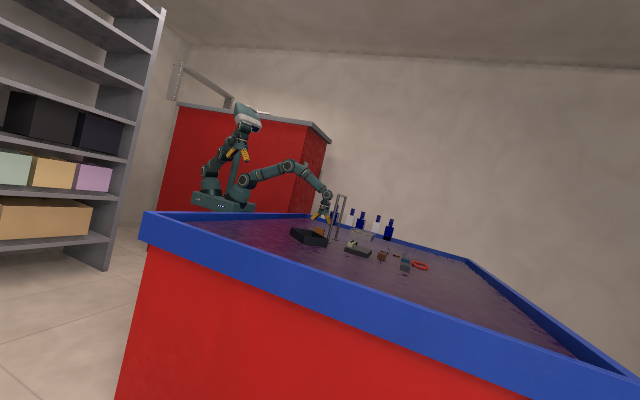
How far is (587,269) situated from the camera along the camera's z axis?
2.547 meters

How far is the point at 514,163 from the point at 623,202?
3.162ft

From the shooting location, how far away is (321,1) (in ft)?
8.623

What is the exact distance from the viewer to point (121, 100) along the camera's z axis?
2522 mm

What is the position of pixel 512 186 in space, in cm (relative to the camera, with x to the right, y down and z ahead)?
(205.2, -14.4, 278.1)

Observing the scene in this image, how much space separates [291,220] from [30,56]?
8.533 ft

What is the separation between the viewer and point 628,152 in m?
2.497

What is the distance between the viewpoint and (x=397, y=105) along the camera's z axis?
3.208 meters

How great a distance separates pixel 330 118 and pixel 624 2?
2633 millimetres

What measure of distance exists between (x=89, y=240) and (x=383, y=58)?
3696 millimetres

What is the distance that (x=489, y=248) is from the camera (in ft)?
9.245

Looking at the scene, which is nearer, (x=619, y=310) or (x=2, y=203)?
(x=2, y=203)

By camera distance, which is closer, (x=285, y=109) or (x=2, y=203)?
(x=2, y=203)

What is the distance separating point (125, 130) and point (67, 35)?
96.4 centimetres

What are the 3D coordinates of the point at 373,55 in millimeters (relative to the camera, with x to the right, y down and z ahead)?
(684, -1848, 3336)

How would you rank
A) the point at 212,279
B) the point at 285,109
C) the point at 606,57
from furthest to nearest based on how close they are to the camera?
1. the point at 285,109
2. the point at 606,57
3. the point at 212,279

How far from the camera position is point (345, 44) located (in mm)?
3257

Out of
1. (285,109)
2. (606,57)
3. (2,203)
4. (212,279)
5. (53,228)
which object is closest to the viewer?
(212,279)

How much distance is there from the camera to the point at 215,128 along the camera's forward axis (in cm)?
301.5

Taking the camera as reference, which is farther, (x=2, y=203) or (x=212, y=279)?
(x=2, y=203)

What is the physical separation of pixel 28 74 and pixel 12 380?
2.383m

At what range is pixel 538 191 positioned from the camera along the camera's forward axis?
2706 mm

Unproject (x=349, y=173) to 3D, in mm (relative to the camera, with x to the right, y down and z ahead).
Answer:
(379, -341, 3353)
